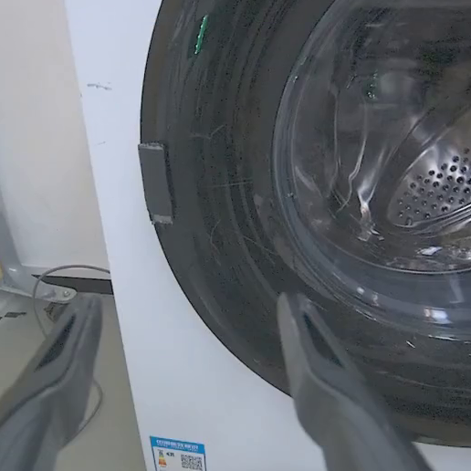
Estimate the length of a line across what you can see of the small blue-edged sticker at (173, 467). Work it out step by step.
Physical size ≈ 6.8 cm
Opposite edges: (154, 467), (205, 467)
Apparent size = 205 - 154 = 51 px
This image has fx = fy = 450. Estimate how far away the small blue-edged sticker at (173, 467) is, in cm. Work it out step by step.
Distance = focal length · physical size / apparent size = 450 · 6.8 / 51 = 60.0 cm
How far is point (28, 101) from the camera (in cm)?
95.5
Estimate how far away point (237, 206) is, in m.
0.360
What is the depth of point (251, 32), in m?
0.292
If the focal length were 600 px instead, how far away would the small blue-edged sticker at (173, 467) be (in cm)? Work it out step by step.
Distance = focal length · physical size / apparent size = 600 · 6.8 / 51 = 80.0 cm
